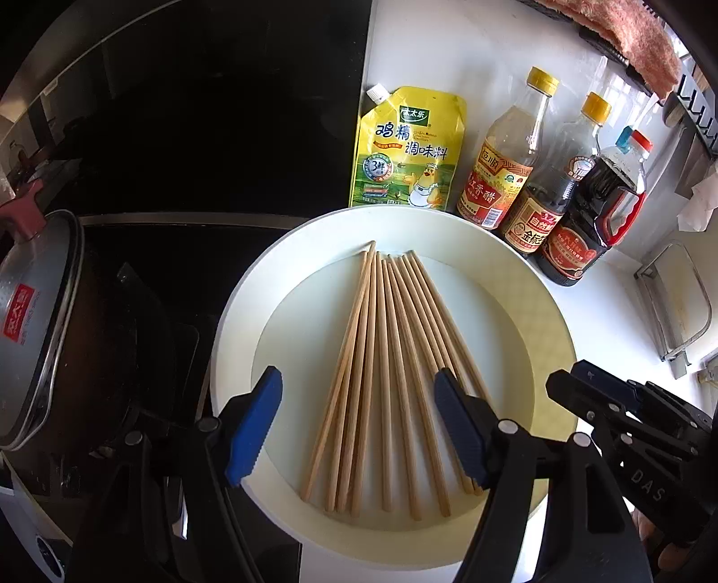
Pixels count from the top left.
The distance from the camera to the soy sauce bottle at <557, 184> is 24.0cm.
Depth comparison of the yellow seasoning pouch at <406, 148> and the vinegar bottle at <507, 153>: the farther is the yellow seasoning pouch.
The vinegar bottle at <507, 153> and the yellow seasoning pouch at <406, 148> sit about 12.0cm from each other.
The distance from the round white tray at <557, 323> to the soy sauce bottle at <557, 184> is 16.8cm.
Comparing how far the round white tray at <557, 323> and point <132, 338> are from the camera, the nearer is point <132, 338>.
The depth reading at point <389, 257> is 27.9cm.
